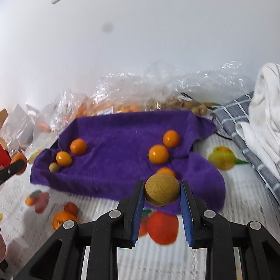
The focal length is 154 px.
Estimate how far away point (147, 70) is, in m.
0.360
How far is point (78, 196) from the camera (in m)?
0.232
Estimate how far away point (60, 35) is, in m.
0.344
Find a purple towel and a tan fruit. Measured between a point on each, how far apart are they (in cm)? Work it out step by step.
Purple towel: pixel (119, 136), depth ~ 34.9 cm
Tan fruit: pixel (162, 189), depth ~ 10.5 cm
Difference across the image ~ 11.5 cm
Depth difference = 34.9 - 10.5 = 24.4 cm
Distance = sqrt(difference across the image**2 + depth difference**2) = sqrt(11.5**2 + 24.4**2) = 27.0 cm
